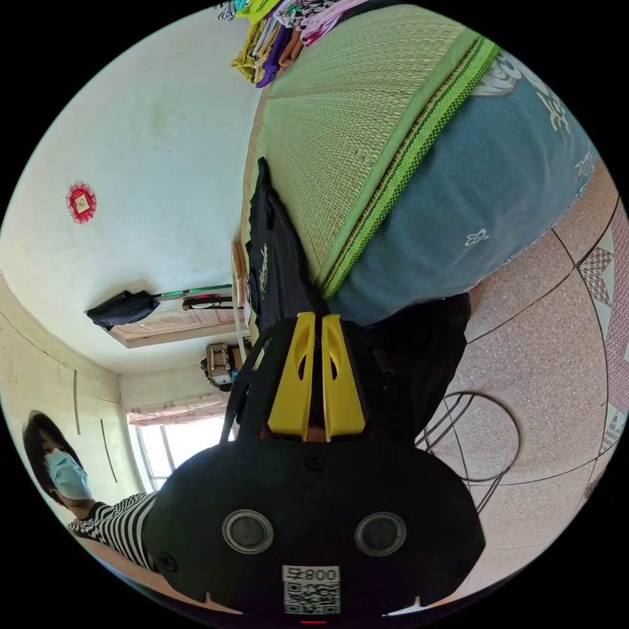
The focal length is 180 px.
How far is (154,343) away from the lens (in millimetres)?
1932

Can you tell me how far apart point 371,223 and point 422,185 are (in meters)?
0.047

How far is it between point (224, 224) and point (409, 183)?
131.4 cm

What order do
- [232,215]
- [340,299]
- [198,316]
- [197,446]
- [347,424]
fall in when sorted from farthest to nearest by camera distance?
[197,446] → [198,316] → [232,215] → [340,299] → [347,424]

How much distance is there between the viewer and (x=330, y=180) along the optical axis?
6.26 inches

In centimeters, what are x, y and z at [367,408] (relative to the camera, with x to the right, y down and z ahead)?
(2.0, 3.4, 6.4)

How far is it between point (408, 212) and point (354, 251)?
56 millimetres

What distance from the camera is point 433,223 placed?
10.5cm

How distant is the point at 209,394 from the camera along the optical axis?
2735 mm

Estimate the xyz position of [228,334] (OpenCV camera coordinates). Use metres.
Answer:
(-1.235, 0.214, 2.413)

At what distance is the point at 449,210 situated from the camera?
92mm

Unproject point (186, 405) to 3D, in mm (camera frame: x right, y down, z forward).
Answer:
(-2234, 1477, 2499)

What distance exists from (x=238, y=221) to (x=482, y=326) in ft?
4.694

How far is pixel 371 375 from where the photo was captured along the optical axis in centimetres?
7.7

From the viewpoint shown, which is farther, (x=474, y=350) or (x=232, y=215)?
(x=232, y=215)

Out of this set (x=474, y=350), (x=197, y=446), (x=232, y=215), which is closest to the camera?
(x=474, y=350)

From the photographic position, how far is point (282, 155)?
298mm

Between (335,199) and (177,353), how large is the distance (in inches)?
125.13

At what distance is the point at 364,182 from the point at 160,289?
186.8 centimetres

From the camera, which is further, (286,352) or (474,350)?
(474,350)

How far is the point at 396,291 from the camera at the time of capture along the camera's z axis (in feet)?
0.610

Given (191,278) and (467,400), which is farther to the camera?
(191,278)

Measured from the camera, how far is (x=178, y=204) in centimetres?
78.9
